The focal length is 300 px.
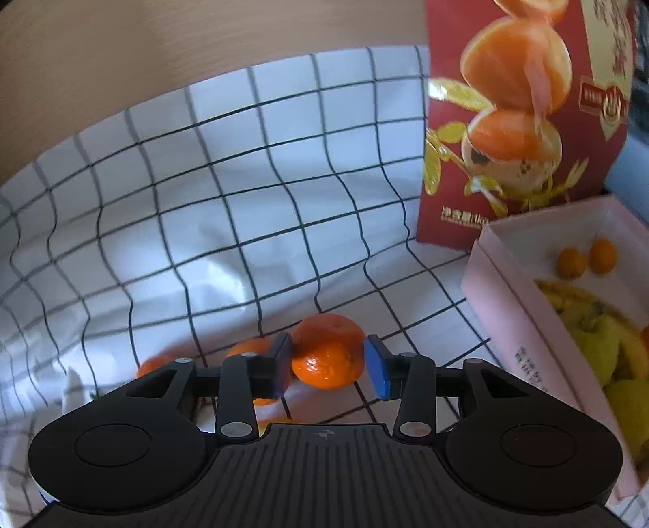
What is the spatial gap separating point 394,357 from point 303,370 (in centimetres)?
5.5

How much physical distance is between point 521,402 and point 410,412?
31mm

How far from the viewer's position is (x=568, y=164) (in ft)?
0.575

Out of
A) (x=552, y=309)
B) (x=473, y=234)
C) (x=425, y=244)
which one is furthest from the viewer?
(x=425, y=244)

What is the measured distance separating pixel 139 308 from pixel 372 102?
0.784ft

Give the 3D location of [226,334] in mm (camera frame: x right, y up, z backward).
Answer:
(-66, -45, -193)

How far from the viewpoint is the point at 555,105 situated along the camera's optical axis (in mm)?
146

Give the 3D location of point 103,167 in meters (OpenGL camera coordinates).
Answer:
(-0.171, 0.077, -0.179)

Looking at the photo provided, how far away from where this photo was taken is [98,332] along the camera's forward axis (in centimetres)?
17.4

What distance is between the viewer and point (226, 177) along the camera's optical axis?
214 mm

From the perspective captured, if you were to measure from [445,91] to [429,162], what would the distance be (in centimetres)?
5.7

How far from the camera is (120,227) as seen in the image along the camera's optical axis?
0.566 feet

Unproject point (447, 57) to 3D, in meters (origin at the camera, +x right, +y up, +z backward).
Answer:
(0.078, 0.134, -0.148)

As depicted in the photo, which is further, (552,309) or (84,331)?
(84,331)

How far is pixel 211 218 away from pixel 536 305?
0.686 ft

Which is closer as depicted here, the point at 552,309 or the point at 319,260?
the point at 552,309

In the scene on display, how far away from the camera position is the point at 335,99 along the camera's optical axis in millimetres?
212

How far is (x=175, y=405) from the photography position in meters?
0.066

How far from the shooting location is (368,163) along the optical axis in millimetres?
257

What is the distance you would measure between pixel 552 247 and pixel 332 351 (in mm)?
215

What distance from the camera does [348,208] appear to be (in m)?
0.233

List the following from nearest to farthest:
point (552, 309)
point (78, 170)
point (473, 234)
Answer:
point (552, 309)
point (78, 170)
point (473, 234)

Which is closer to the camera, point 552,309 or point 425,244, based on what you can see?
point 552,309
